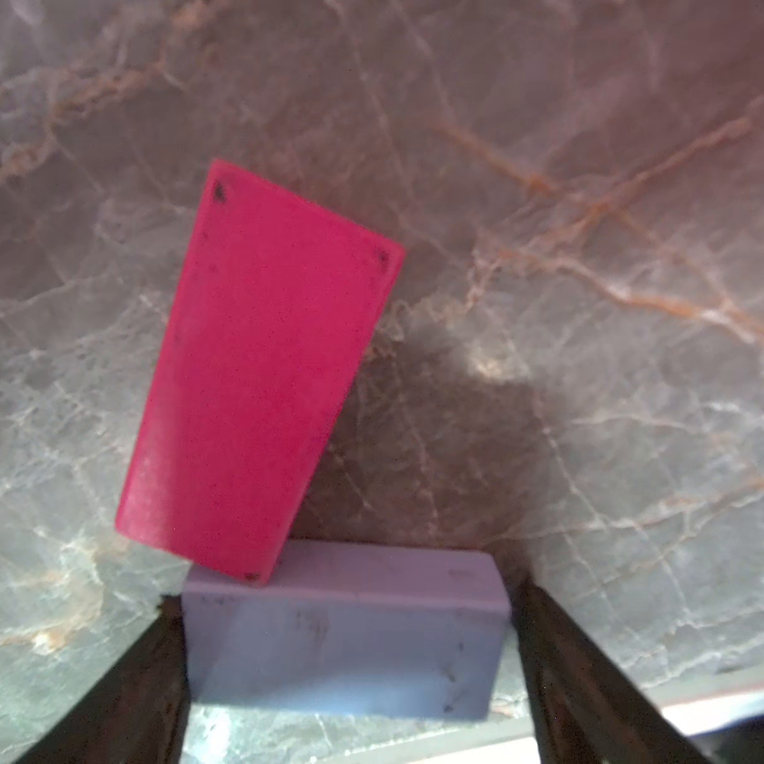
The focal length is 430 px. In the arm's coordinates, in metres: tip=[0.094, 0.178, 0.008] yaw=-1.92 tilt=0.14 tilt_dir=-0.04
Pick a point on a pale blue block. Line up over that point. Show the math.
Pale blue block: at (340, 644)
Going straight down, the gripper lands at: (358, 619)
Error right in the image ~ -0.003 m
Error up in the image ~ 0.008 m, ignoring height (the point only appears below the landing spot because of the viewpoint)
Image right, in the arm's axes = (cos(yaw), sin(yaw)) = (cos(-1.92), sin(-1.92)) = (-0.342, -0.940)
Image up, in the arm's axes = (-sin(yaw), cos(yaw)) = (0.940, -0.342)
Move = error right * image right + error up * image up = -0.003 * (-0.342, -0.940) + 0.008 * (0.940, -0.342) = (0.009, 0.000) m
Target = tip + move = (0.094, 0.178) + (0.009, 0.000) = (0.103, 0.178) m
Distance to move = sqrt(0.009**2 + 0.000**2) = 0.009 m
Lined up to begin with (within 0.02 m)? 0.009 < 0.02, so yes
